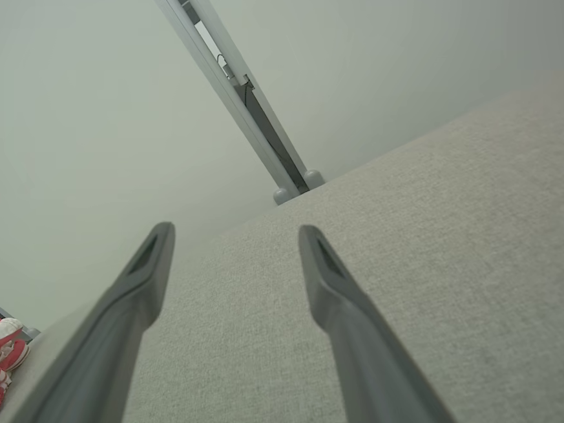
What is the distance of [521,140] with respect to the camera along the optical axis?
292 mm

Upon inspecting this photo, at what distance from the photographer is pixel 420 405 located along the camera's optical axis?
0.187ft

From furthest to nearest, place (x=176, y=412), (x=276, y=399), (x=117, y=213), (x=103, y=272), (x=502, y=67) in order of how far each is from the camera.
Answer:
(x=103, y=272) → (x=117, y=213) → (x=502, y=67) → (x=176, y=412) → (x=276, y=399)

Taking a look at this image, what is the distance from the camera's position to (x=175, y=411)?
0.765 ft

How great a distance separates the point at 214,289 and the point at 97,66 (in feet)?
1.85

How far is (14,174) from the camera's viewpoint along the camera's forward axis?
0.71 m

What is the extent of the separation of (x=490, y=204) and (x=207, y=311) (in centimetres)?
26.0

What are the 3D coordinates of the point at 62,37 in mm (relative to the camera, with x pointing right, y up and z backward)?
(-441, 355, -577)

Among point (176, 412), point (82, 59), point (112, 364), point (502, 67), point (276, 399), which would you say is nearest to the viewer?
point (112, 364)

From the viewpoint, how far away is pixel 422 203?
0.29 m

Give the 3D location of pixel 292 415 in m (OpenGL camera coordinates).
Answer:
(0.007, -0.125, -0.191)

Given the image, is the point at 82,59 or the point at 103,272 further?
the point at 103,272

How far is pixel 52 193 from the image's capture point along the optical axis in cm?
73.8

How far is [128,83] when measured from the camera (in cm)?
63.0

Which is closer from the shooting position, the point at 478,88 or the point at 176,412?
the point at 176,412

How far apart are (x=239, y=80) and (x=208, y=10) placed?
13.9 centimetres

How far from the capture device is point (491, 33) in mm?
633

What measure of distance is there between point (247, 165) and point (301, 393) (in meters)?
0.59

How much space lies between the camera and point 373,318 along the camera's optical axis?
73 millimetres

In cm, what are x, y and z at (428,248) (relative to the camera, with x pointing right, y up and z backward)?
(10.5, -2.7, -24.3)

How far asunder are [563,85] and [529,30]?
0.42 m

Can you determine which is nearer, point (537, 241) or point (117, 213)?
point (537, 241)

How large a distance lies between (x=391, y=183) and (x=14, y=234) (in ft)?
3.21
